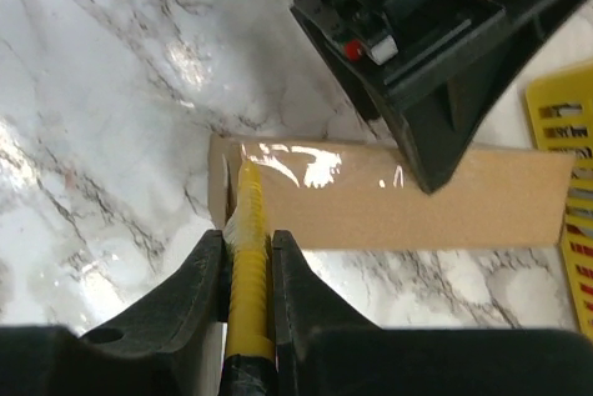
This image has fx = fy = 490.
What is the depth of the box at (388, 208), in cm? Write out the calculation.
True span ≈ 4.9 cm
Edge pixels: (387, 249), (391, 148)
Apparent span = √((391 - 387)² + (249 - 148)²) = 101 px
Depth = focal length × true span / apparent span = 490 × 4.9 / 101 = 23.8 cm
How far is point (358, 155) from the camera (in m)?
0.220
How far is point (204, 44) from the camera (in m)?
0.303
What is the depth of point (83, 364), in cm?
4.1
